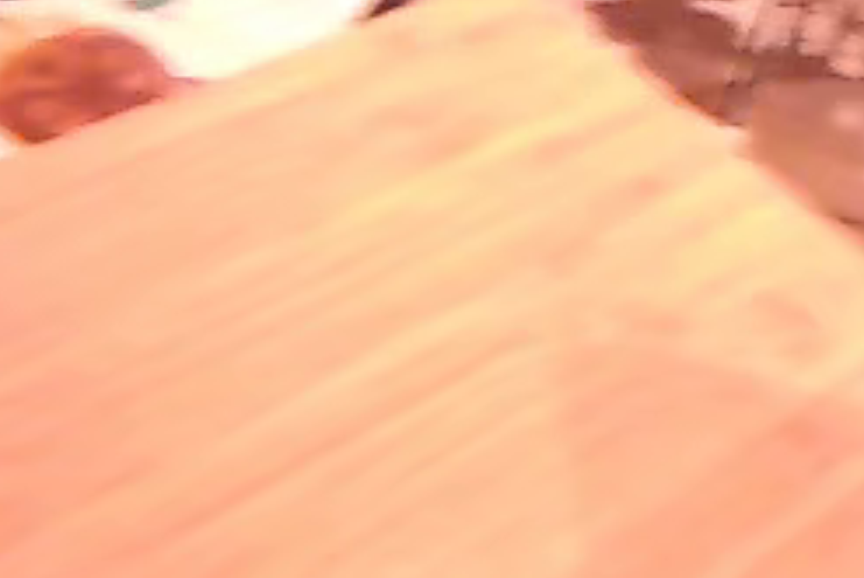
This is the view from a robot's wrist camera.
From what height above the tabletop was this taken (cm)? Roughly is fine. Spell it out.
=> twenty-two centimetres
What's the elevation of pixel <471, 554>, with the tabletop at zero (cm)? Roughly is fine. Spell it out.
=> zero centimetres
